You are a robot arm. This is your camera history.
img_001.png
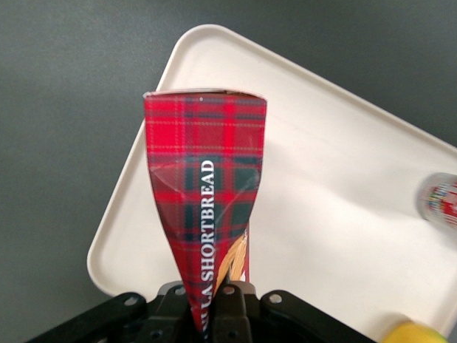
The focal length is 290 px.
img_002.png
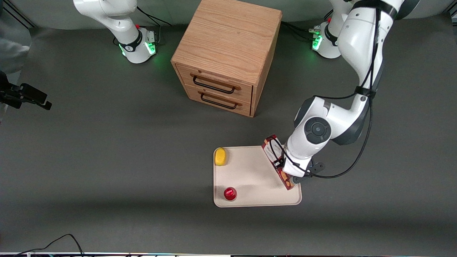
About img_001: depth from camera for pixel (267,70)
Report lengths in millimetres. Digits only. 268
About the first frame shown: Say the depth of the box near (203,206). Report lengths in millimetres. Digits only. 96
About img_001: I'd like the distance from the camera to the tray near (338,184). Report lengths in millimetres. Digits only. 288
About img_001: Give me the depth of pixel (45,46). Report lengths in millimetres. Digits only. 249
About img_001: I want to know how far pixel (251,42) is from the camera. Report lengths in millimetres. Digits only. 259
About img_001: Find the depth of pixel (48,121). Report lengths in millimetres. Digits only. 258
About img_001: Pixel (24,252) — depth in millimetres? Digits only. 272
